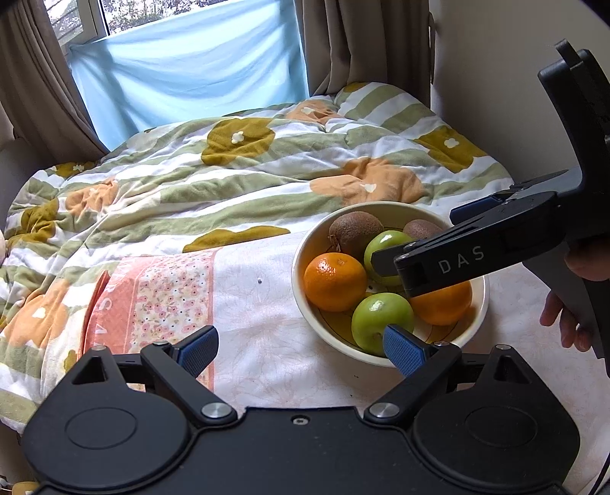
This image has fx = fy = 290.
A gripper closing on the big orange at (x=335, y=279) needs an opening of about 5.8 cm.
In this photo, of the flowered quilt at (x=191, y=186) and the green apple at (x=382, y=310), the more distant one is the flowered quilt.
